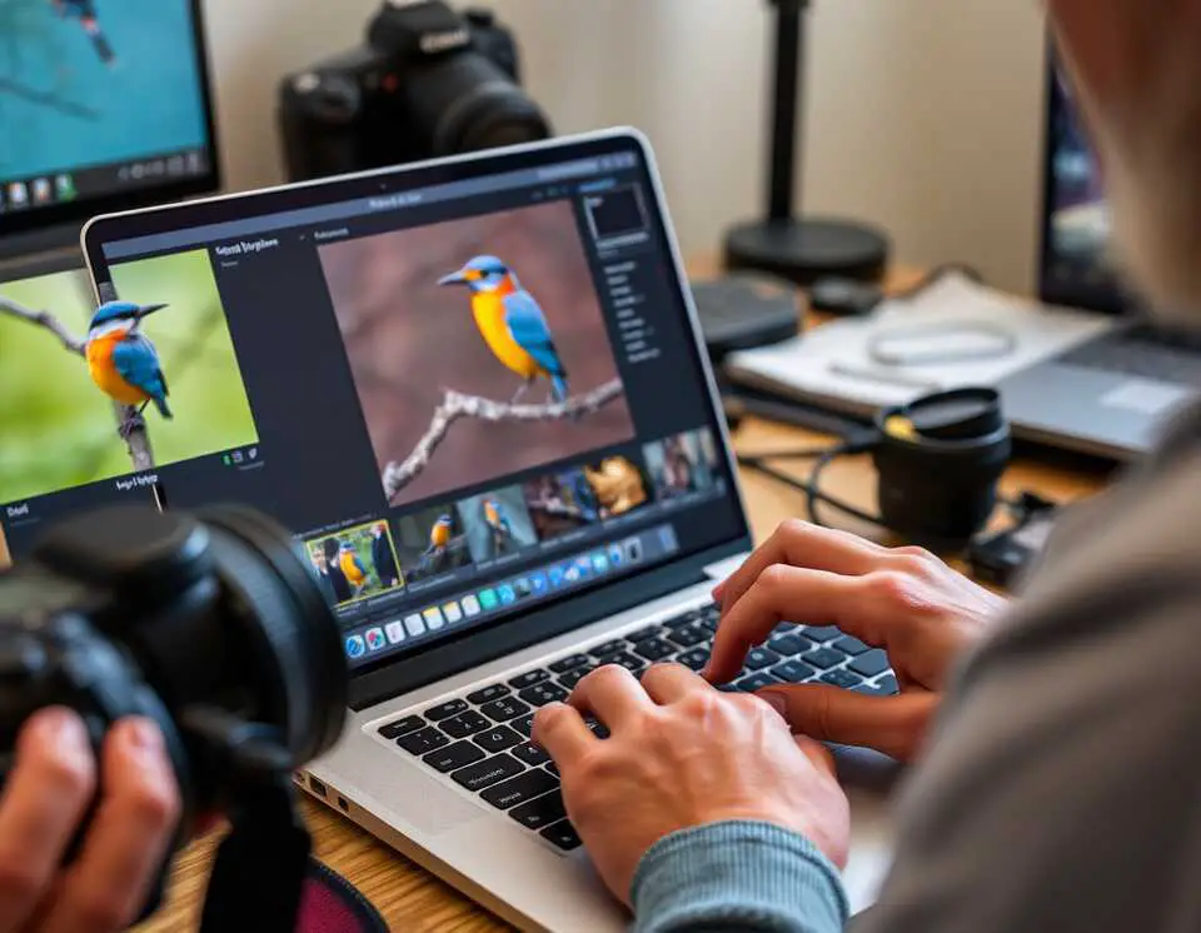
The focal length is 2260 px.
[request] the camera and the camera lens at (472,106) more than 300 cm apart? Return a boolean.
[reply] false
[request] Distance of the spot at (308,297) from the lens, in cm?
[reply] around 107.0 cm
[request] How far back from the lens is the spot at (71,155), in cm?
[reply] around 126.3 cm
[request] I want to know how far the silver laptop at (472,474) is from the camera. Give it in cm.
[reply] around 110.8 cm
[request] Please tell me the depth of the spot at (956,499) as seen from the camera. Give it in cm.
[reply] around 123.1 cm
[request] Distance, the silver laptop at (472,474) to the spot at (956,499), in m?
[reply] around 0.285 m
